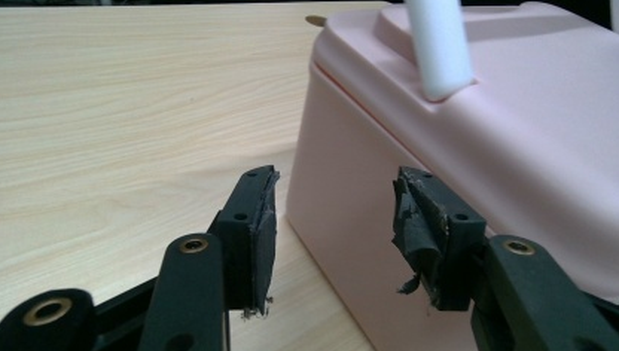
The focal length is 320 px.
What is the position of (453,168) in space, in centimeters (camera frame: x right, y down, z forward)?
(4.9, -0.2, 11.0)

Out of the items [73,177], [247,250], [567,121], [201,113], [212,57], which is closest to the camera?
[247,250]

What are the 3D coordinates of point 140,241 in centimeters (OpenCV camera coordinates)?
(-11.2, 4.4, 21.2)

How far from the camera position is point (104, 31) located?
39.2 cm

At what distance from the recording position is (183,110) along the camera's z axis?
0.314 m

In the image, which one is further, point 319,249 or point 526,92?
point 319,249

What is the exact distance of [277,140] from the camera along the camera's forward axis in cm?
31.2

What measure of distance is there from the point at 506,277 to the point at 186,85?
0.351 metres

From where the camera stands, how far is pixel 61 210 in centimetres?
21.7

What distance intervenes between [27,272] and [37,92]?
0.190 metres

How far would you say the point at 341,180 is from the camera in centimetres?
16.8

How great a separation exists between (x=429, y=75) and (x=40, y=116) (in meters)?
0.315

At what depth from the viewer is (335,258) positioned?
0.197 meters

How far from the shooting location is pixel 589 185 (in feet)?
0.297

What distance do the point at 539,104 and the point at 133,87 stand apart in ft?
1.124

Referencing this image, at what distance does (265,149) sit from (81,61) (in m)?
0.226

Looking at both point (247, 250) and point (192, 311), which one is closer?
point (192, 311)

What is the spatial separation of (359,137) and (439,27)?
0.055 meters

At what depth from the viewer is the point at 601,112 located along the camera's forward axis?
12.1 cm

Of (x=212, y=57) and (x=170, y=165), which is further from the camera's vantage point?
(x=212, y=57)

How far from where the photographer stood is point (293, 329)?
192 millimetres

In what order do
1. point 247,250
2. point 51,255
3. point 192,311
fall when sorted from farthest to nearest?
point 51,255 → point 247,250 → point 192,311

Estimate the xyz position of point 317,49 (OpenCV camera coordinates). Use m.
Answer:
(0.004, -0.060, 0.154)
